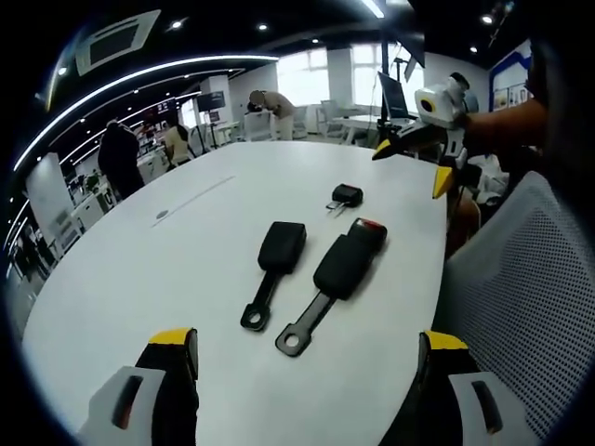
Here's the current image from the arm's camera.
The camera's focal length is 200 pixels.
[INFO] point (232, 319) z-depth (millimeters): 205
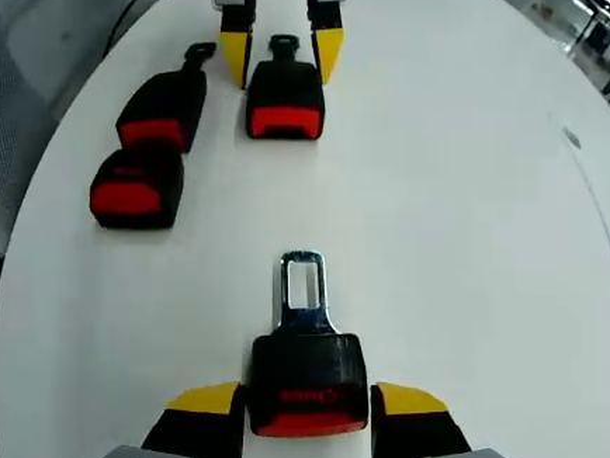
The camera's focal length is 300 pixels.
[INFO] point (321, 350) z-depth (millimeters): 113
